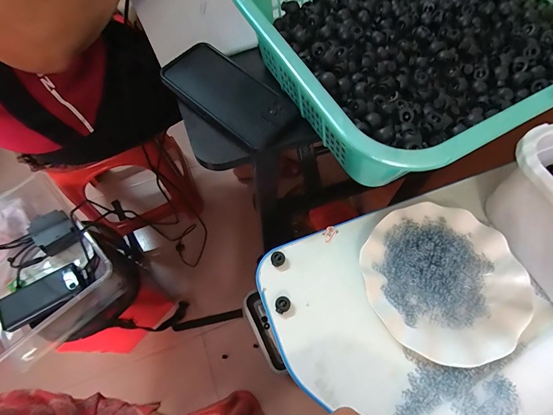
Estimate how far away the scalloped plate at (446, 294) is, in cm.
37.0
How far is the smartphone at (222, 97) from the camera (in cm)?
37.0
